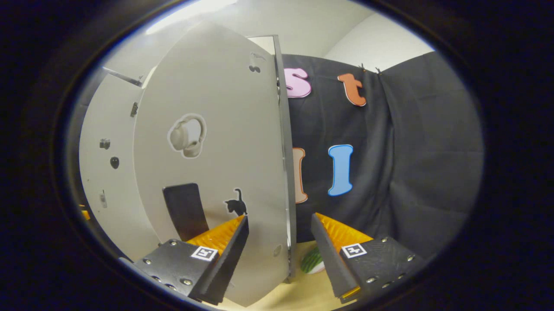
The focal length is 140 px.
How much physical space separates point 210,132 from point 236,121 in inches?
1.95

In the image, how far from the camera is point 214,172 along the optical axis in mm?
150

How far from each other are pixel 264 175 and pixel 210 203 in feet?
0.372

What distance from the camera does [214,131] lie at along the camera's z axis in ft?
0.501

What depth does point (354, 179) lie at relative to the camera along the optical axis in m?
0.701

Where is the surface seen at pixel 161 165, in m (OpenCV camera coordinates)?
(-0.105, 0.007, 0.093)

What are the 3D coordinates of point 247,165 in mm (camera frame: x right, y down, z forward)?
(-45, 12, 201)

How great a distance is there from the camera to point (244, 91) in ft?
0.644

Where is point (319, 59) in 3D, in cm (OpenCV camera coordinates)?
(28.9, -77.8, 68.4)

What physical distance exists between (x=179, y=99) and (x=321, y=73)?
86.8cm

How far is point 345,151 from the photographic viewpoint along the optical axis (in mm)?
692

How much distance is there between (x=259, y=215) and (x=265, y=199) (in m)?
0.033

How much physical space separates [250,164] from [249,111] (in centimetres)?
9.6

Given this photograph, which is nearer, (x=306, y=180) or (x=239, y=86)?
(x=239, y=86)

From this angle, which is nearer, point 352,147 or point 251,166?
point 251,166

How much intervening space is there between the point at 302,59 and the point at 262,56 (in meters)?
0.659

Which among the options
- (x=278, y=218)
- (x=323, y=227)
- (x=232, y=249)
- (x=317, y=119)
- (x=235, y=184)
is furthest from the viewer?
(x=317, y=119)

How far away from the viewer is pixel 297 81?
653 millimetres

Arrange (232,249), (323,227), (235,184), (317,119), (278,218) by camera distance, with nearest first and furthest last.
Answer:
(232,249) < (323,227) < (235,184) < (278,218) < (317,119)

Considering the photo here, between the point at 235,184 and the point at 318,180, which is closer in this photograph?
the point at 235,184

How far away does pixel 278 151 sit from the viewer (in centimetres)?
27.6

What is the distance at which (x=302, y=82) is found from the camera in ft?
2.154

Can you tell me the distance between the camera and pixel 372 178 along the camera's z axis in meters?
0.699
